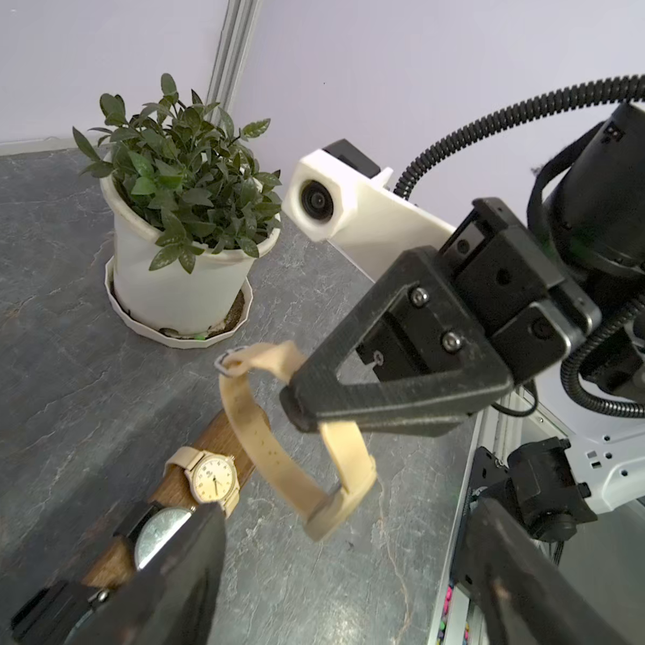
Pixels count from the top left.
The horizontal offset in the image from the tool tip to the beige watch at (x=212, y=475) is 9.2 cm to the left.
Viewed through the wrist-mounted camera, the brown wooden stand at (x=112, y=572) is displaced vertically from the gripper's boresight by 13.0 cm down.
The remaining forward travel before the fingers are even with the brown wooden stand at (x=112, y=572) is 6.3 cm.
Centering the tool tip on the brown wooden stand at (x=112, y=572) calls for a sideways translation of 13.3 cm to the left.
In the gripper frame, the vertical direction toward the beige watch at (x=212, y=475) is down.
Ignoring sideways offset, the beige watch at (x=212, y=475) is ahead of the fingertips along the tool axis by 12.2 cm.
